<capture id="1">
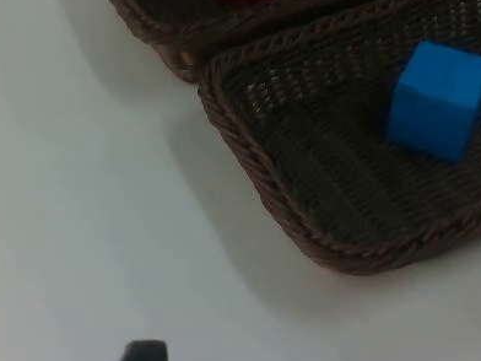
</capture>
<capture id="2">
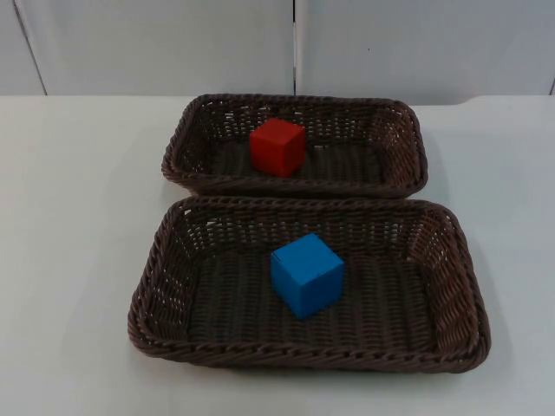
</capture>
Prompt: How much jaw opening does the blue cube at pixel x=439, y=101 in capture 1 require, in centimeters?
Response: 5.1 centimeters

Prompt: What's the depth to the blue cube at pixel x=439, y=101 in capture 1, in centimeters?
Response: 46.6 centimeters

